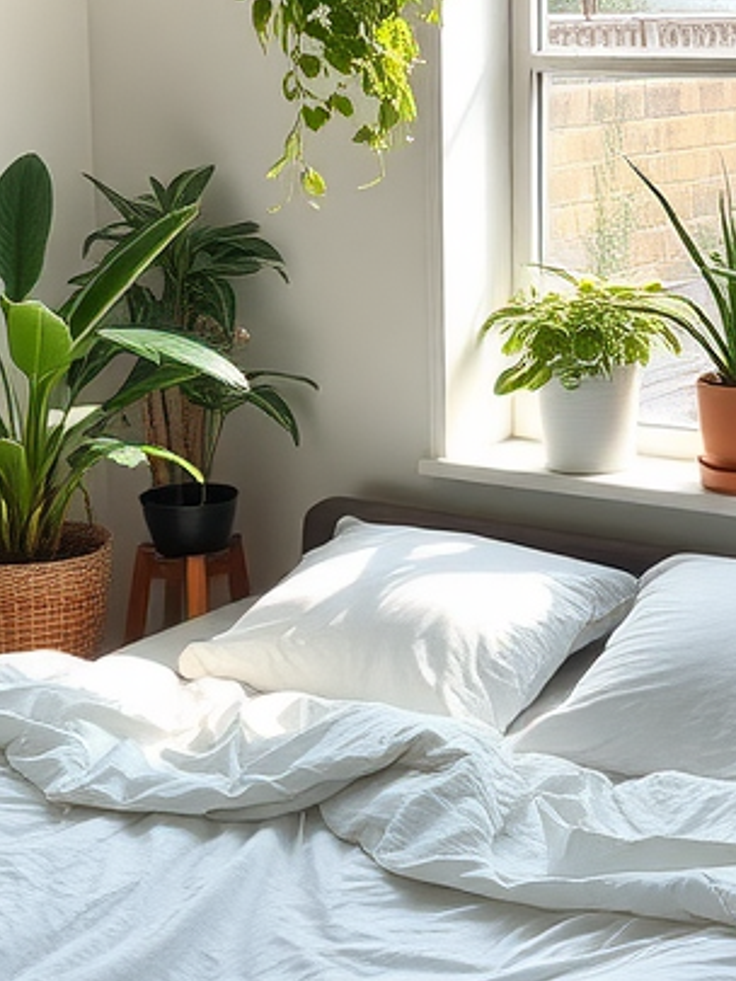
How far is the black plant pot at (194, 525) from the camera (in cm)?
393.8
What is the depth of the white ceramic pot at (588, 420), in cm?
377.9
